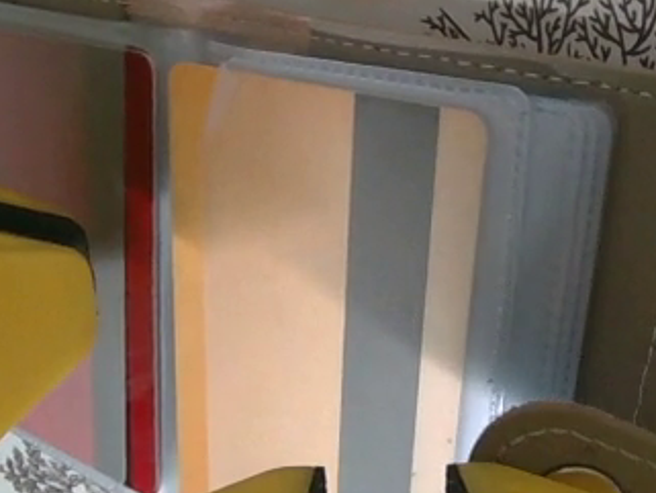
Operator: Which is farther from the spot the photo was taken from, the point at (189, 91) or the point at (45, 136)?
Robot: The point at (45, 136)
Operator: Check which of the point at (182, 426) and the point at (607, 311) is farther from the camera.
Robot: The point at (182, 426)
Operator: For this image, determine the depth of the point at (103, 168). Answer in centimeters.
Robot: Approx. 14.2 cm
